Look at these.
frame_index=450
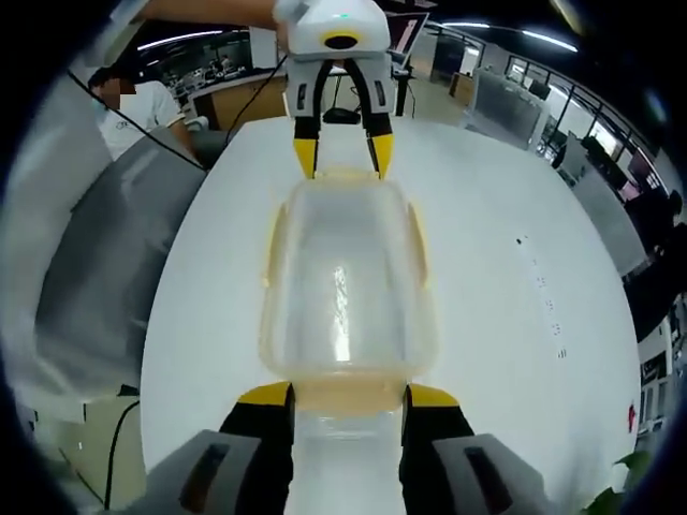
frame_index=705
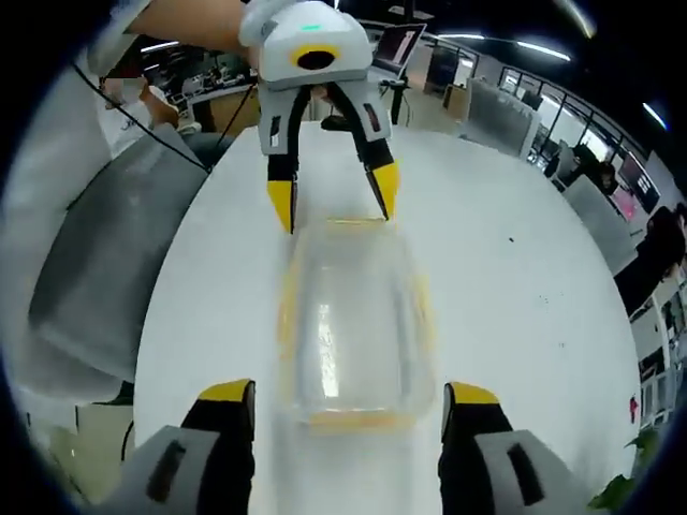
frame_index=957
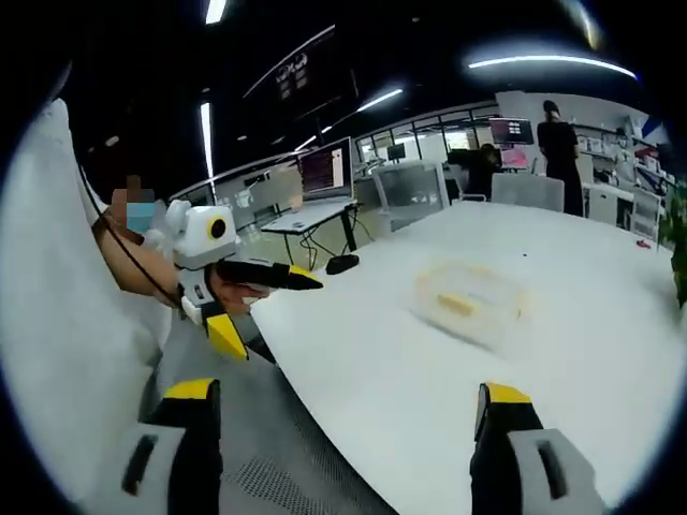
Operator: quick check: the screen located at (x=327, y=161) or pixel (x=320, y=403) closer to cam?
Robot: pixel (x=320, y=403)
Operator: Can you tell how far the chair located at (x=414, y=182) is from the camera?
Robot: 129.3 centimeters
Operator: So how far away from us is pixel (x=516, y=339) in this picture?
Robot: 25.7 centimeters
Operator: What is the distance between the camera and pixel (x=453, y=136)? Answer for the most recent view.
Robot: 374.1 centimeters
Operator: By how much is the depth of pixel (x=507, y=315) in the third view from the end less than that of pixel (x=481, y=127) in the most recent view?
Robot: 298.0 centimeters
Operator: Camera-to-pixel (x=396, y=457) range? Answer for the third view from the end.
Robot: 16.4 centimeters
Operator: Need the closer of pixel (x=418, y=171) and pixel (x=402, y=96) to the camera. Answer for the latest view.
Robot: pixel (x=418, y=171)
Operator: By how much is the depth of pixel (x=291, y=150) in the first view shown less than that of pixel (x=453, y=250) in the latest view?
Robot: 15.8 centimeters
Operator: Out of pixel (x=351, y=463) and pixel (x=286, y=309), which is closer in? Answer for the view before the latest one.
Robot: pixel (x=351, y=463)
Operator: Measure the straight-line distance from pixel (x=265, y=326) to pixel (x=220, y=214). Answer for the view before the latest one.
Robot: 21.5 centimeters
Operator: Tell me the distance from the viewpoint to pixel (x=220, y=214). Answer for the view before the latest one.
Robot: 31.9 centimeters
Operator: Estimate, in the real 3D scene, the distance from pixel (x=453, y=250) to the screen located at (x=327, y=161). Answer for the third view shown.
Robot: 59.5 centimeters
